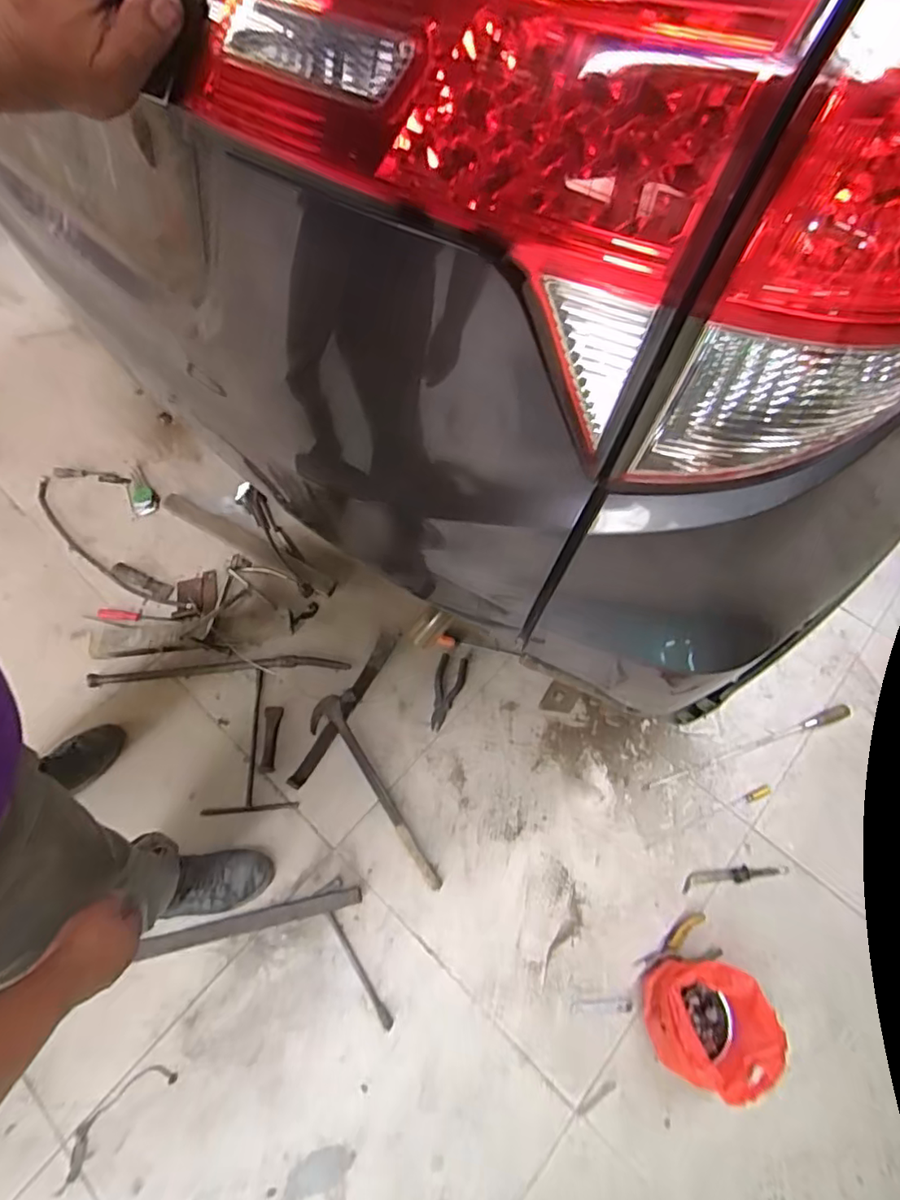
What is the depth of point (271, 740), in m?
1.206
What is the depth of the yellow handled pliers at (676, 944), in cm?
102.7
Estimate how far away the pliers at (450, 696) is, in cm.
124.7
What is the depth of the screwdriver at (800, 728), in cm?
119.8
